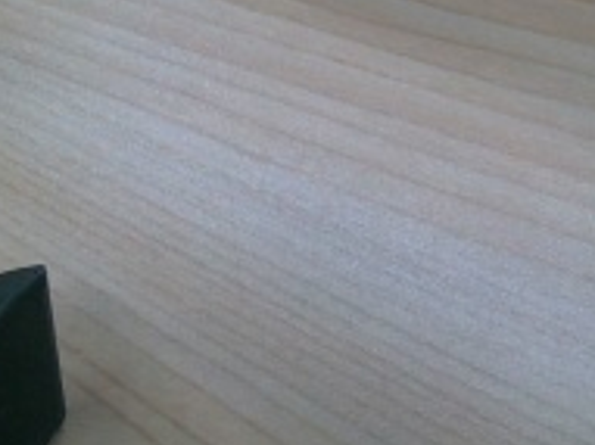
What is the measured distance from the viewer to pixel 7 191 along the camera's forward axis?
0.217 feet

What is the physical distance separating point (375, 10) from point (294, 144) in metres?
0.02

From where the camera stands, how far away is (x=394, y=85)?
2.80 inches

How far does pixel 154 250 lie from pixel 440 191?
0.03 meters

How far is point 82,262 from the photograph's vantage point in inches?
2.45

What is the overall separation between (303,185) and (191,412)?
0.077ft

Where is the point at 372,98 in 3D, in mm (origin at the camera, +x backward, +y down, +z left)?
(-70, -13, -8)

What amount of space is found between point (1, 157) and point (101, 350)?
0.02 metres

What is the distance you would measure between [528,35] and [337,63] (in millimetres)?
21

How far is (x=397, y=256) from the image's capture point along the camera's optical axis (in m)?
0.06

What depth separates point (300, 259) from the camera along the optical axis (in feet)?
0.20

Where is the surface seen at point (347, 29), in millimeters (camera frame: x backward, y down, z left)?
(-75, -21, -6)

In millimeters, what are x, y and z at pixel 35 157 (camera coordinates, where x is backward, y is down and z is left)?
(-68, -6, 26)

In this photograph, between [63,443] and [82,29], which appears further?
[82,29]

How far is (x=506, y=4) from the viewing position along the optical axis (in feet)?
0.25

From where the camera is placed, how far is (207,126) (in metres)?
0.07

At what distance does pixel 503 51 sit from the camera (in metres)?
0.07

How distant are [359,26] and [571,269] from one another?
0.04 metres

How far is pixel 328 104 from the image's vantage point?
0.230 ft
